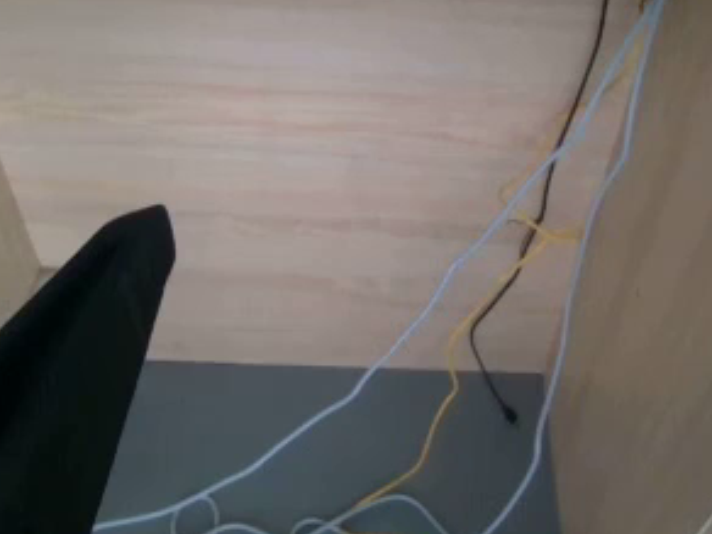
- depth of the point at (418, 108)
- 907 mm
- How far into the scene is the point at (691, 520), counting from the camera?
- 673 mm
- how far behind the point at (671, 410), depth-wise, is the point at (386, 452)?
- 446 mm
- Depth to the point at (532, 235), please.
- 1033 mm
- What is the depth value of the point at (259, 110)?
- 921 mm
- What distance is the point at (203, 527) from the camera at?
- 1117 mm
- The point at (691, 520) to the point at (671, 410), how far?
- 98 mm
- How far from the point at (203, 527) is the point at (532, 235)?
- 589 mm
